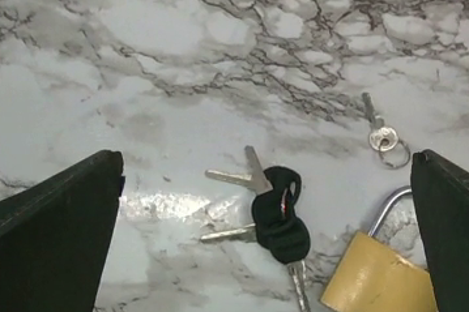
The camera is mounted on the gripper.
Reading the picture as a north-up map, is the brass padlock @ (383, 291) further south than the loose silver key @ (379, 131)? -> yes
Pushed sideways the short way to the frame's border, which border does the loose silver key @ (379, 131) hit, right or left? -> right
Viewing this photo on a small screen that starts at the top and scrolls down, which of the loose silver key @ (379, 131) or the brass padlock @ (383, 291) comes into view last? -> the brass padlock
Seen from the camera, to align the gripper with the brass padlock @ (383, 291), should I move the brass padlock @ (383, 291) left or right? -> left
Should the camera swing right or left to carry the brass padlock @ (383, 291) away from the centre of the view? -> left
